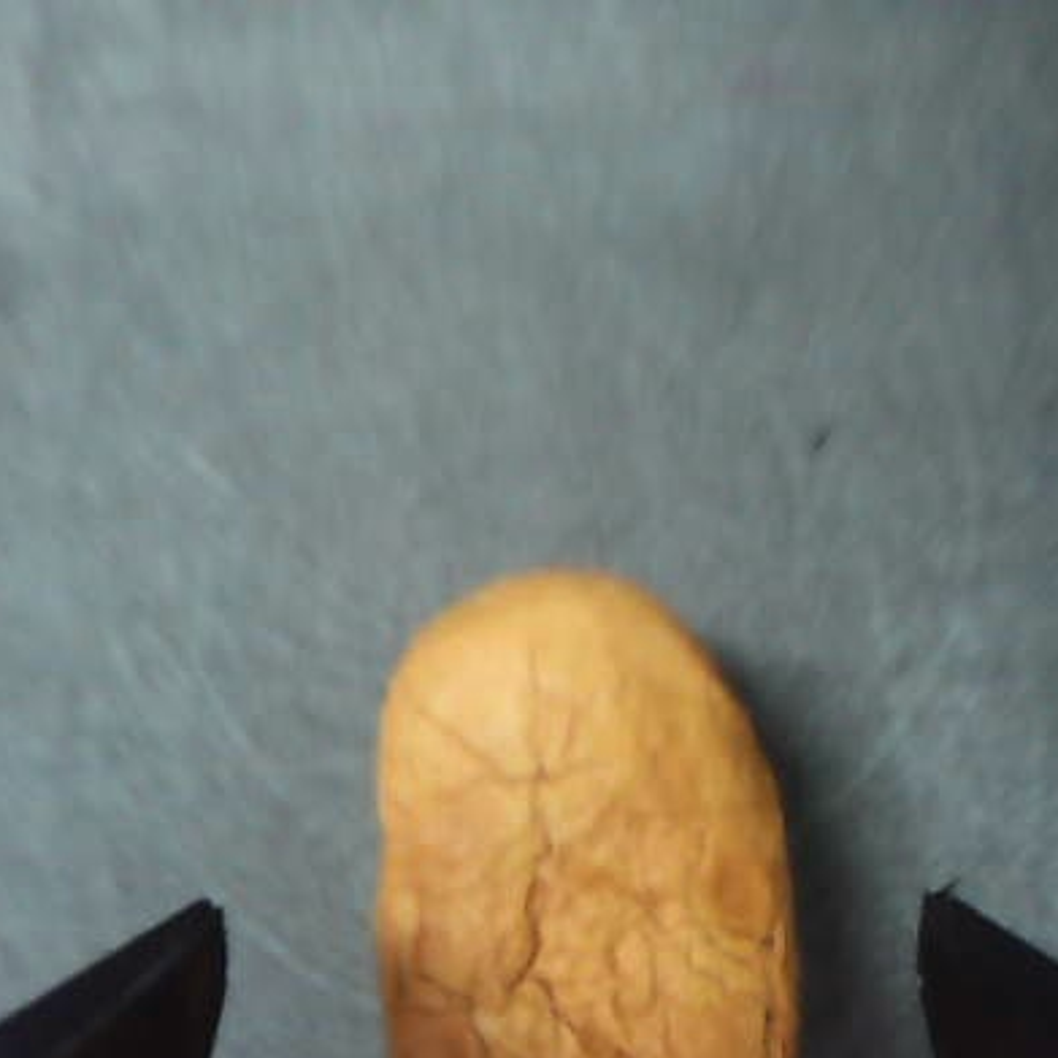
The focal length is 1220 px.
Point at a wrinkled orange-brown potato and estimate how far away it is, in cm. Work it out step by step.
Location: (583, 913)
Opposite edges: (380, 934), (791, 934)
Size in pixels = 791 − 380 = 411 px
Real size ≈ 4.9 cm
Depth = focal length × real size ÷ size in pixels = 1220 × 4.9 ÷ 411 = 14.5 cm
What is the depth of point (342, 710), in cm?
19.2
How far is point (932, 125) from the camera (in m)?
0.21
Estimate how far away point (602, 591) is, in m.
0.15
